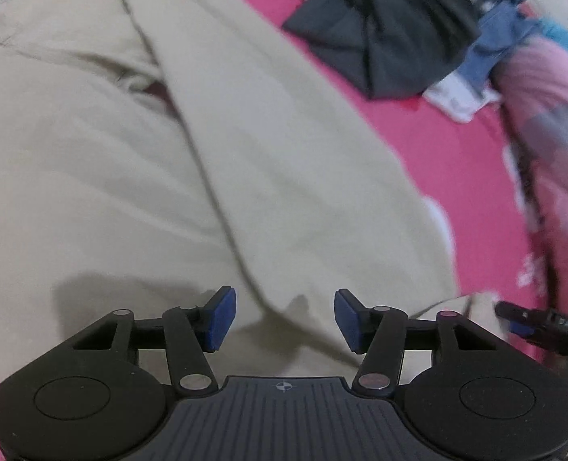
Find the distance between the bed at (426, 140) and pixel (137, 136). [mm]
approx 308 mm
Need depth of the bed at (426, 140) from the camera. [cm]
32.4 cm, roughly.
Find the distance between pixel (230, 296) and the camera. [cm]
About 13.0 cm from the camera.
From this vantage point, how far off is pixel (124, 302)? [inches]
6.4 in, roughly.
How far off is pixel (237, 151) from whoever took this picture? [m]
Estimated at 0.209 m.
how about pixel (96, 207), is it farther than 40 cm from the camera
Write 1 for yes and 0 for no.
0
